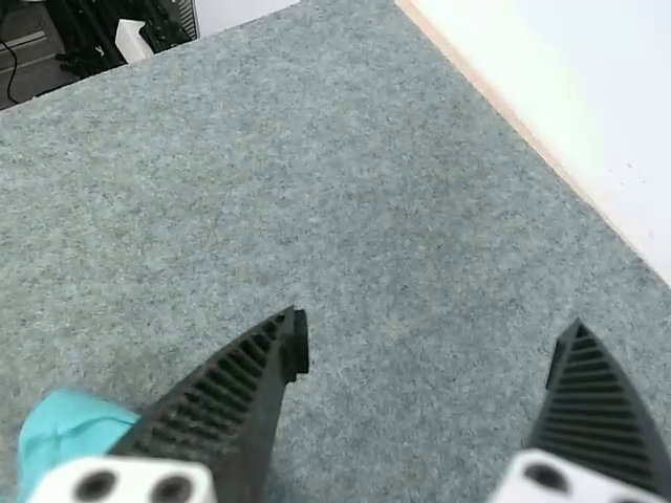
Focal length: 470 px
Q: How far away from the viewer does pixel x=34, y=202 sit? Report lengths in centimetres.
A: 28.6 cm
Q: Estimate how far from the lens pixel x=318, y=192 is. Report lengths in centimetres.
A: 29.8 cm
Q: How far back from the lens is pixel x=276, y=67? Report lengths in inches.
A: 13.0 in
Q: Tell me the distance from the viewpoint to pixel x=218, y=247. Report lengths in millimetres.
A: 281 mm
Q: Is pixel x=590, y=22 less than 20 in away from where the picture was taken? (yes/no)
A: Yes
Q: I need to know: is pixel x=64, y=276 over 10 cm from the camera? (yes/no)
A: Yes
